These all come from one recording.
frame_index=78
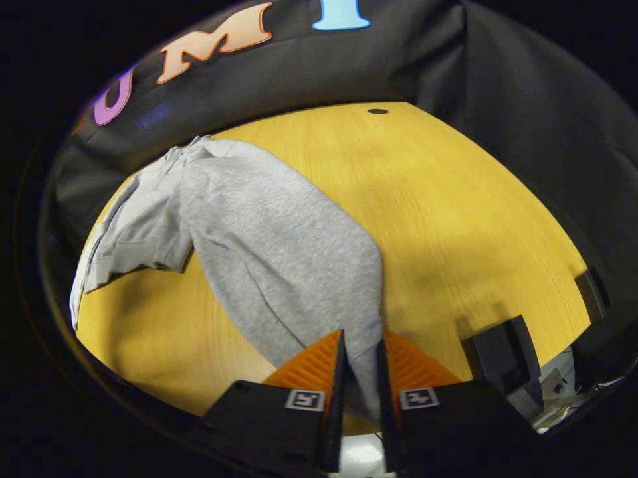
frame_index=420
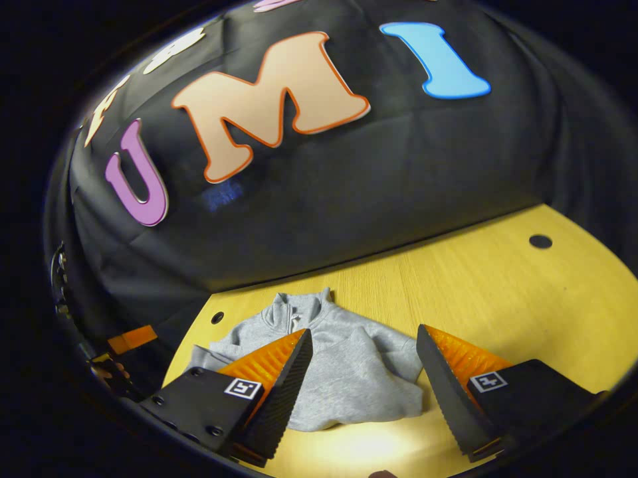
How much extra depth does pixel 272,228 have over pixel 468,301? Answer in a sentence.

It's 209 mm deeper.

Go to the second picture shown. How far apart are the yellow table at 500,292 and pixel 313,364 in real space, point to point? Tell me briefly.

346 mm or so.

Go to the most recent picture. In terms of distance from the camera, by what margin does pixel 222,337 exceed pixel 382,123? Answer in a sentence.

Pixel 222,337 is farther by 146 mm.

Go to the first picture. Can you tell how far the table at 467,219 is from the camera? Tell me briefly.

Roughly 206 mm from the viewpoint.

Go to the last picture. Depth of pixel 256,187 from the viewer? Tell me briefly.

Somewhere near 438 mm.

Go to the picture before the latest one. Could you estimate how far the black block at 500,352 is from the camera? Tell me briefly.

Looks like 99 mm.

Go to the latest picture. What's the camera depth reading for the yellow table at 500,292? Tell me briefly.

Roughly 254 mm from the viewpoint.

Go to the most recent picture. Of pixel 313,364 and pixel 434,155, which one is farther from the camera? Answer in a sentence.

I'd go with pixel 434,155.

